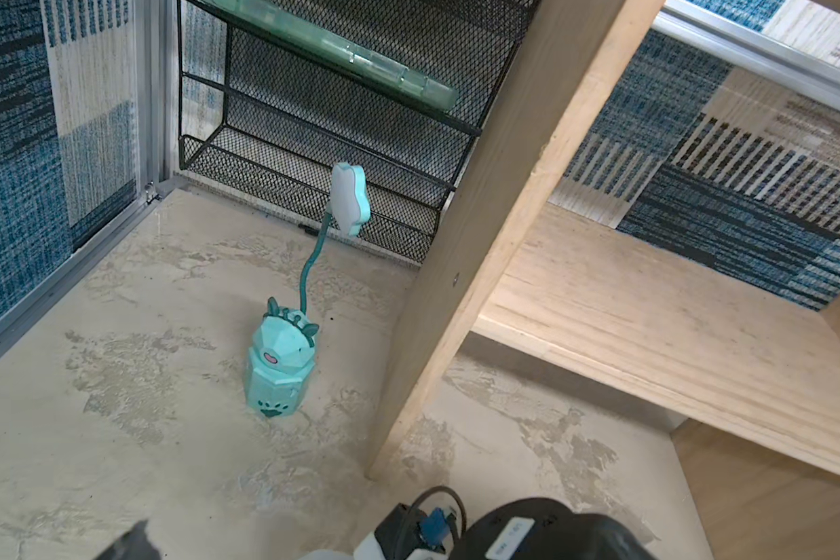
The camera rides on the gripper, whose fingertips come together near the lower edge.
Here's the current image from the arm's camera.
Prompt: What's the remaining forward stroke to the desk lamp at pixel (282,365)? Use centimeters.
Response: Roughly 26.6 centimeters

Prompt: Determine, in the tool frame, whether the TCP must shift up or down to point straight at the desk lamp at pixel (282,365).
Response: Down

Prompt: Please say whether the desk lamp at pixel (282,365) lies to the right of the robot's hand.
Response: No

